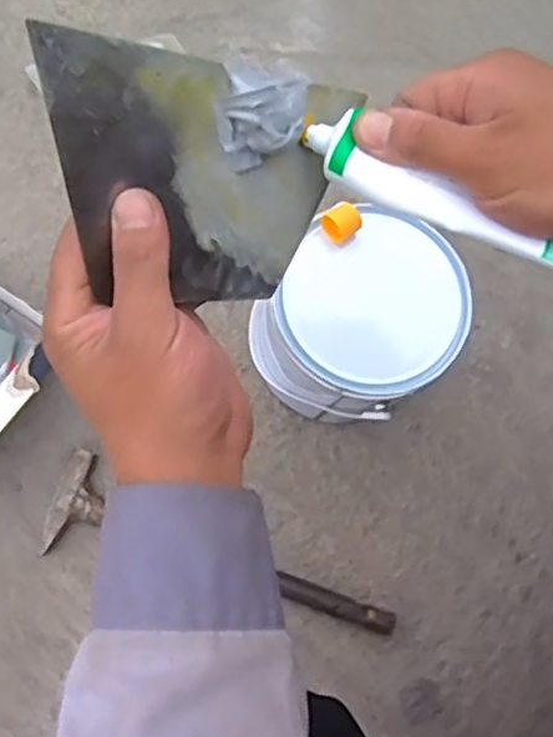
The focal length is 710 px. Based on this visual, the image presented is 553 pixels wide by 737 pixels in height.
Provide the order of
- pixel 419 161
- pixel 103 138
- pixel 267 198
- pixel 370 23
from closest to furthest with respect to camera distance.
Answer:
1. pixel 103 138
2. pixel 419 161
3. pixel 267 198
4. pixel 370 23

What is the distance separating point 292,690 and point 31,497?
0.429 m

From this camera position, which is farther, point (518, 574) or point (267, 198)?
point (518, 574)

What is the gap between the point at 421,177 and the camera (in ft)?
1.015

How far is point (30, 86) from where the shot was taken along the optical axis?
0.732 meters

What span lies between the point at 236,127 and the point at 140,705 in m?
0.225

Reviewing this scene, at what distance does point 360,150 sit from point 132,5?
23.83 inches

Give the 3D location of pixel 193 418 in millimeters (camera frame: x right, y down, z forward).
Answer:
(-33, 19, 281)

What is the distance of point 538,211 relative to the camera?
28.8cm

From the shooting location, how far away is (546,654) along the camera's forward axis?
68.1 centimetres

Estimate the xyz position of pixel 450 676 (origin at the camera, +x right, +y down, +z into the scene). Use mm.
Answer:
(148, 263, 665)

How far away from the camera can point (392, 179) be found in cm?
31.3

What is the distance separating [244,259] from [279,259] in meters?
0.025

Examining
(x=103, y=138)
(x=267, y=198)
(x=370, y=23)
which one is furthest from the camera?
(x=370, y=23)

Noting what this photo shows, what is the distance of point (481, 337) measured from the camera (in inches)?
28.78

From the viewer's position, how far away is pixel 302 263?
2.499 ft

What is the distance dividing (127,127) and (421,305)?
1.724 feet

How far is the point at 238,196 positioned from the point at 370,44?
0.569m

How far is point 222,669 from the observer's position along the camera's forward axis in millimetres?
274

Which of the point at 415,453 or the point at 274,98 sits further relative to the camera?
the point at 415,453

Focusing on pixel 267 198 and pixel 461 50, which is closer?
pixel 267 198

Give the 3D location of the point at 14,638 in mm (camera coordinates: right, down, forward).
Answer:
(-231, 233, 634)

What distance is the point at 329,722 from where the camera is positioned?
16.57 inches
